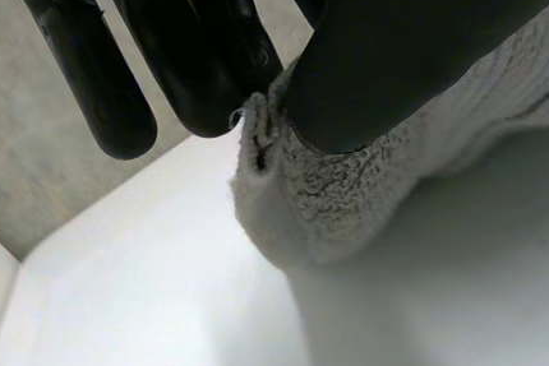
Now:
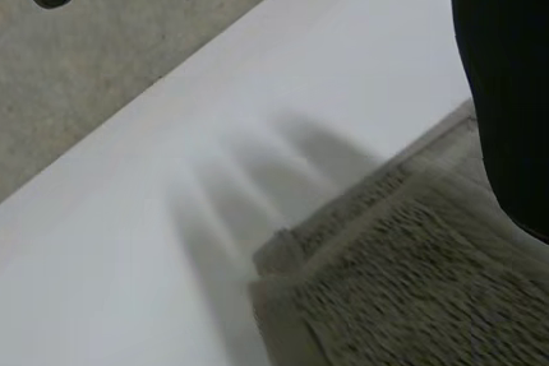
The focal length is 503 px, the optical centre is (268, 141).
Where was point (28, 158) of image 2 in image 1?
[116, 172]
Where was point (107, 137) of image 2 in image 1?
[177, 159]
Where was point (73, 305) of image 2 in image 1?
[172, 256]
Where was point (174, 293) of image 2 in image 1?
[237, 244]
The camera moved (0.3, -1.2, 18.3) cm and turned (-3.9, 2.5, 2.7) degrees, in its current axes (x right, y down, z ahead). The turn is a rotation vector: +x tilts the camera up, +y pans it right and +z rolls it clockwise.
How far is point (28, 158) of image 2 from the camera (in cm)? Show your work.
Same point in image 1: (116, 172)
Lens distortion: small
With the camera's turn undone = (116, 172) rotated by (3.9, -2.5, -2.7) degrees = (93, 146)
Shift in x = 93 − 28 = 65 px
Pixels from centre = 93 − 268 = -175 px
Depth = (focal length × move right − pixels from centre × move ahead) ÷ shift = (503 × 0.3 − (-175) × 18.3) ÷ 65 = (150.9 − (-3202.5)) ÷ 65 = 3353.4 ÷ 65 = 51.6 cm
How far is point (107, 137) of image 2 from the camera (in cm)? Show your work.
Same point in image 1: (177, 159)
Lens distortion: small
With the camera's turn undone = (177, 159) rotated by (3.9, -2.5, -2.7) degrees = (154, 130)
Shift in x = 154 − 107 = 47 px
Pixels from centre = 154 − 268 = -114 px
Depth = (focal length × move right − pixels from centre × move ahead) ÷ shift = (503 × 0.3 − (-114) × 18.3) ÷ 47 = (150.9 − (-2086.2)) ÷ 47 = 2237.1 ÷ 47 = 47.6 cm
